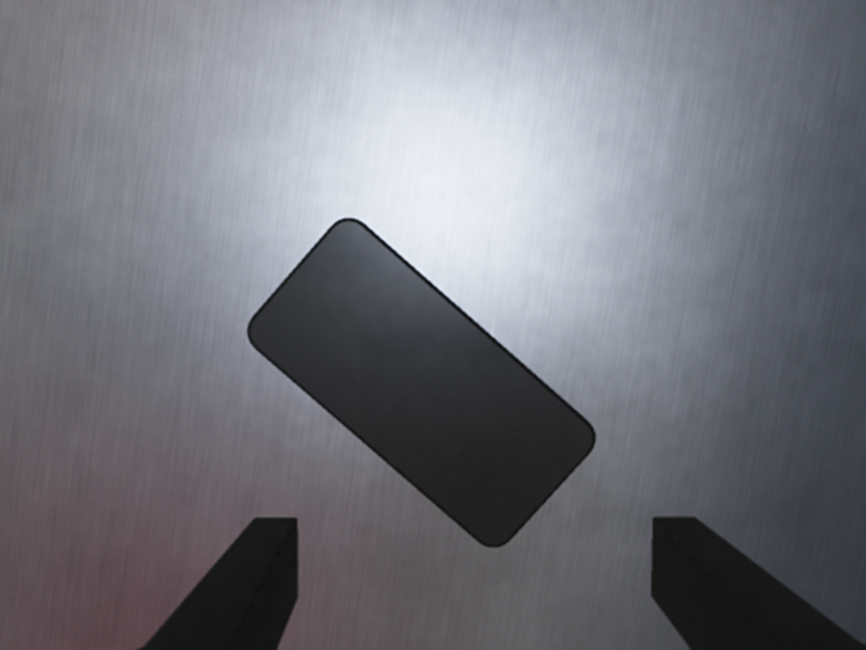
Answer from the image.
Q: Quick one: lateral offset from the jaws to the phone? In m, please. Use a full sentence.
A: The lateral move that lines the hand up with the phone is 0.010 m to the left.
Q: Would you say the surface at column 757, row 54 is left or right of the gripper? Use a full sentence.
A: To reach the surface at column 757, row 54, the hand has to go right.
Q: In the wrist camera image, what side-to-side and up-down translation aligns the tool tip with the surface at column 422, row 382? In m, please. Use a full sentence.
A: For the TCP to aim directly at the surface at column 422, row 382, the required in-plane correction is 0.010 m to the left and 0.009 m up.
